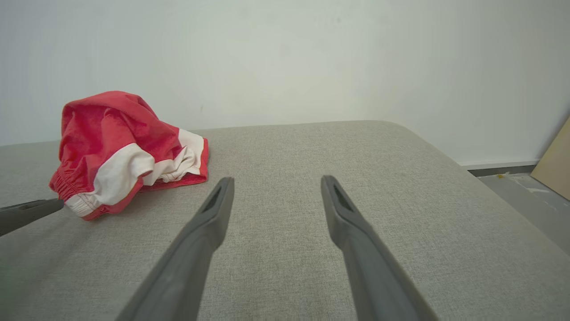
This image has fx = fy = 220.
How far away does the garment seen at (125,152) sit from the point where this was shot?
214 millimeters.
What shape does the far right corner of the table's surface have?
The far right corner is rounded.
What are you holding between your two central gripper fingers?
I'm not holding anything between them; the space between the fingers is empty.
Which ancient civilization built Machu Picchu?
Machu Picchu was built by the Inca civilization.
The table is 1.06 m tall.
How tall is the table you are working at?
The table is 1.06 m tall.
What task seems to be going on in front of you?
It looks like a cloth-handling task, perhaps folding or straightening out the crumpled fabric.
